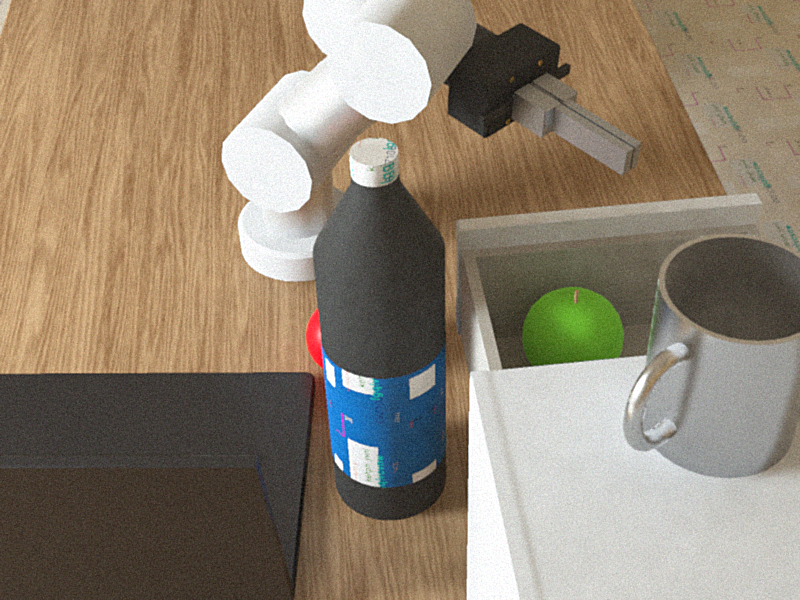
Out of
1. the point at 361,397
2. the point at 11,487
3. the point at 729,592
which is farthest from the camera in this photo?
the point at 361,397

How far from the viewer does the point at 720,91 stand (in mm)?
2463

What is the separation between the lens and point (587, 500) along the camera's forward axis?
0.64m

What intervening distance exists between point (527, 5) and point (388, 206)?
0.83m

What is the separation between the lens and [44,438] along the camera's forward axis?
0.98 m

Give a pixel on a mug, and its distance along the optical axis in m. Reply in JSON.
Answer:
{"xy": [716, 377], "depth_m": 0.603}

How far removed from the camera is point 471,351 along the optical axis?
84.2 cm

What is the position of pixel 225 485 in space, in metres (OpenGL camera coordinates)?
(-0.103, -0.110, -0.720)

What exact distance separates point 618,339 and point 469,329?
102 mm

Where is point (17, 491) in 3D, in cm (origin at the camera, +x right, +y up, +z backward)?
(-22.9, -11.5, -73.1)

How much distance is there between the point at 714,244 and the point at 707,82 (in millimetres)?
1944

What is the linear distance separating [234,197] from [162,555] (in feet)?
1.68

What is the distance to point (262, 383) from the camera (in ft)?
3.36

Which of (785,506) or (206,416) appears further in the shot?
(206,416)

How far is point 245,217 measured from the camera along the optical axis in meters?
1.16

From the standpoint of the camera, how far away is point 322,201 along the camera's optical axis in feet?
3.66

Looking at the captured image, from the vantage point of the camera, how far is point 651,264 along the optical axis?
86.0 centimetres

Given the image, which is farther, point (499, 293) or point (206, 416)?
point (206, 416)
